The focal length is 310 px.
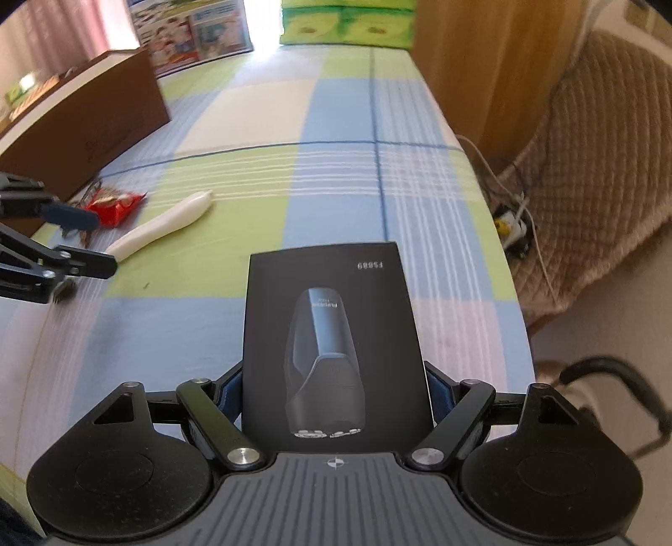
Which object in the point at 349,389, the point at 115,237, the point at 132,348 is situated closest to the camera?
the point at 349,389

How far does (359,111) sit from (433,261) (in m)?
0.214

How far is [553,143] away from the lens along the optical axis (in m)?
0.534

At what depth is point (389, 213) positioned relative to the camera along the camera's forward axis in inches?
9.14

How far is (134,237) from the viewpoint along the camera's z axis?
22.1cm

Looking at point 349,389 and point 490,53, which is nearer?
point 349,389

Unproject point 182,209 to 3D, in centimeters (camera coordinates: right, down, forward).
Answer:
(-12.1, -6.5, 22.9)

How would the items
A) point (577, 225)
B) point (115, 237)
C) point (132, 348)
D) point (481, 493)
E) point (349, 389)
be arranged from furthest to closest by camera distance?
point (577, 225) > point (115, 237) > point (132, 348) > point (349, 389) > point (481, 493)

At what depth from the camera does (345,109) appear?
0.317 meters

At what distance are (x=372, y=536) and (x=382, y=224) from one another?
211 mm

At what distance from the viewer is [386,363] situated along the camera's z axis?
101 mm

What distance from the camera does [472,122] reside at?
680 millimetres

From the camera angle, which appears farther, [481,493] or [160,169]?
[160,169]

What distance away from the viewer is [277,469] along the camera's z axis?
2.09 inches

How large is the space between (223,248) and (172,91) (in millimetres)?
400

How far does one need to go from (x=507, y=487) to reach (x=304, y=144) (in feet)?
1.009

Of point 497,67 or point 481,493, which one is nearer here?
point 481,493

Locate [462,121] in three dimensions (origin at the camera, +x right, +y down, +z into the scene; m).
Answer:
(0.339, -0.438, 0.682)

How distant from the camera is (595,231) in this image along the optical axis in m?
0.441

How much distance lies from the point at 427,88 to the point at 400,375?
40.7 centimetres

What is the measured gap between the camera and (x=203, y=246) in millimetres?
225

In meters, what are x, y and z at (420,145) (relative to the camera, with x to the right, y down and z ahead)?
(0.087, -0.142, 0.279)

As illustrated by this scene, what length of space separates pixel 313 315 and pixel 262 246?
12.9 cm
